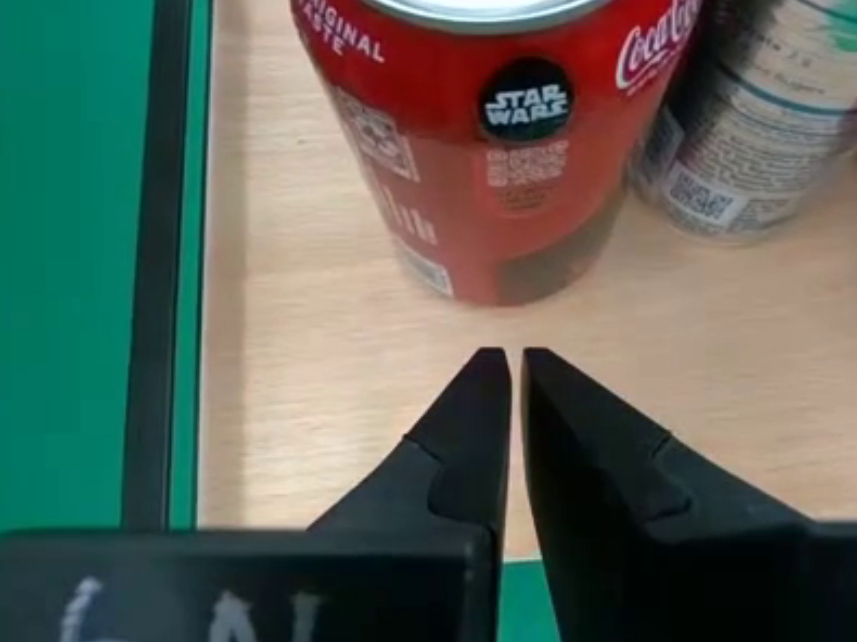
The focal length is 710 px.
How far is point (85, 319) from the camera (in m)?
0.362
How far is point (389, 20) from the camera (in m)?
0.092
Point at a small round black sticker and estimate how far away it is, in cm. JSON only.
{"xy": [500, 83], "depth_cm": 9.4}
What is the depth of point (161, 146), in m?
0.189
